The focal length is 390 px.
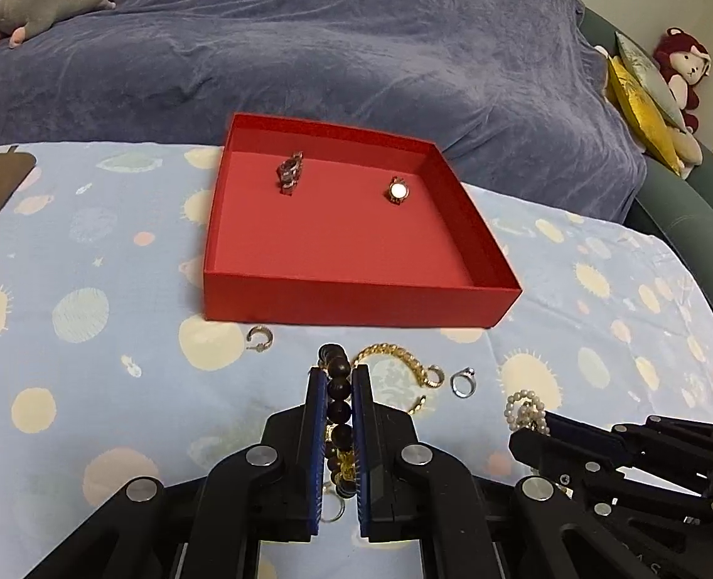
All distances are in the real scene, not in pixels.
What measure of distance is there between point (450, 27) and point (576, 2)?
2.697 ft

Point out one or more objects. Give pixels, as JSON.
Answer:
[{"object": "dark wooden bead bracelet", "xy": [339, 407]}]

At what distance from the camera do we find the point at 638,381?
1.105 ft

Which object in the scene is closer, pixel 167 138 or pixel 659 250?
pixel 659 250

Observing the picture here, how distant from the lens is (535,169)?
947mm

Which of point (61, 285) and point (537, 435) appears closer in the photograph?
point (537, 435)

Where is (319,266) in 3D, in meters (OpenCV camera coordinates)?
(-0.031, -0.019, 0.322)

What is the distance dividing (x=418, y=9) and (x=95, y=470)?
1324 mm

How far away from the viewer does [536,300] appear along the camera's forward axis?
0.371 m

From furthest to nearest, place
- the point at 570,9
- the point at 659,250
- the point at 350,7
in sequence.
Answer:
the point at 570,9, the point at 350,7, the point at 659,250

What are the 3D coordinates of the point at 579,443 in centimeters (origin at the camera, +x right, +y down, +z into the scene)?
(10.8, 7.4, 15.5)

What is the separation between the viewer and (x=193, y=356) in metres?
0.237

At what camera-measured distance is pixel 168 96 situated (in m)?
0.684

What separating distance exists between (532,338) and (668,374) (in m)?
0.235

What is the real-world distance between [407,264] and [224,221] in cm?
16.9

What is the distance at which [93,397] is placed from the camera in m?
0.195

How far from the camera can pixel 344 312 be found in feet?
0.894

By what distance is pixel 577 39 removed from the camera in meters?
1.190
